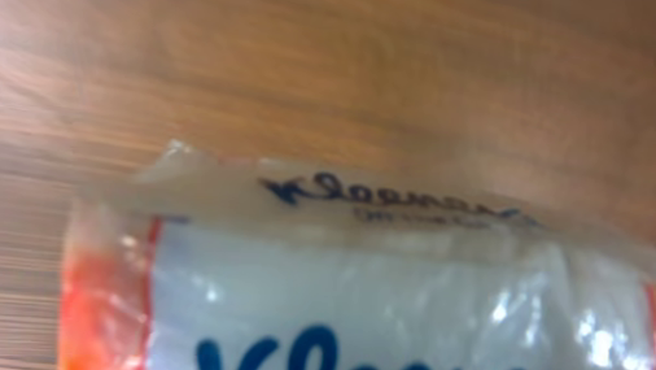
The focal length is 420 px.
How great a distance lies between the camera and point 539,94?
0.993 feet

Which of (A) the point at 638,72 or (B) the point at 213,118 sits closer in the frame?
(B) the point at 213,118

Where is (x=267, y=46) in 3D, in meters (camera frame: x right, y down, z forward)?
(-0.037, -0.085, 0.256)

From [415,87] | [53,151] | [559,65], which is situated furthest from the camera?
[559,65]

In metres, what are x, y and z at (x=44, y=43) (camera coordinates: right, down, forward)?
(-0.158, -0.079, 0.228)

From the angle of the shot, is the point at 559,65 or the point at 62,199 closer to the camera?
the point at 62,199

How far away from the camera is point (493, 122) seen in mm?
295

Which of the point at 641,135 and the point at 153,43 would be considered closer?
the point at 153,43

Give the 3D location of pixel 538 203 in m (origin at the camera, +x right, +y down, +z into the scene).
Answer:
(0.153, 0.013, 0.308)

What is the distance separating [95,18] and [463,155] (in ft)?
0.802

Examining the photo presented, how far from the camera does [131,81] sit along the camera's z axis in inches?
9.45

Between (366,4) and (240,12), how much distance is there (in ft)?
0.264

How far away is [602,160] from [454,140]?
125mm

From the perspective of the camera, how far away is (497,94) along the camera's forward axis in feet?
0.967

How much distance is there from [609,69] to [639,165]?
79mm

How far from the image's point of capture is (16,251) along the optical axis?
0.762 feet

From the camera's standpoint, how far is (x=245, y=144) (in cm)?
25.7

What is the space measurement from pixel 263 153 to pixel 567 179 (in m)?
0.224

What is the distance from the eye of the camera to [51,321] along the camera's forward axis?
239 millimetres

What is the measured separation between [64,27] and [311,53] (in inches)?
5.57

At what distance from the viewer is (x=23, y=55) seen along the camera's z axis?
0.741 feet

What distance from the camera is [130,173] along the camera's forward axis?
9.60 inches

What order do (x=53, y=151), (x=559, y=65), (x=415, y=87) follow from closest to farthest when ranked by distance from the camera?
(x=53, y=151)
(x=415, y=87)
(x=559, y=65)
